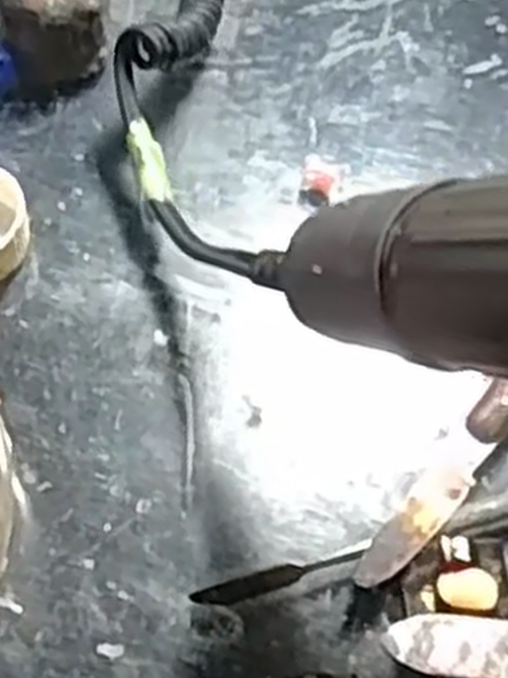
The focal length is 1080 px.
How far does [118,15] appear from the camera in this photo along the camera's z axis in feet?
1.011

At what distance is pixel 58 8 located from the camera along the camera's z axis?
27.2 cm

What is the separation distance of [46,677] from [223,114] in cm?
15.3

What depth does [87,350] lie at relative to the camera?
256 millimetres

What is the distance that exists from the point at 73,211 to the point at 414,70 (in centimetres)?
10.6

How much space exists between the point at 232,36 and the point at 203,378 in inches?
4.31

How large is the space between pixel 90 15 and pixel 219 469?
12.4 cm

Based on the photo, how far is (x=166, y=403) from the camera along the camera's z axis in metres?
0.250

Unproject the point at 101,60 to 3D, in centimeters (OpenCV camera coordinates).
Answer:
(-4.2, -7.7, 29.3)

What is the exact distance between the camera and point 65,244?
0.269 meters

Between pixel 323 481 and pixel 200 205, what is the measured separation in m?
0.079

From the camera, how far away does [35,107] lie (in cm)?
28.9

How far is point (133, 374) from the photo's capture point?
0.254m

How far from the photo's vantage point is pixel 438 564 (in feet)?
0.747

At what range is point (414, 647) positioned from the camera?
0.218 m

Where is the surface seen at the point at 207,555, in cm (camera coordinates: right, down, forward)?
(-1.1, 4.6, 23.4)

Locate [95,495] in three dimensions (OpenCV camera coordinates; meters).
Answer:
(-0.035, 0.034, 0.238)
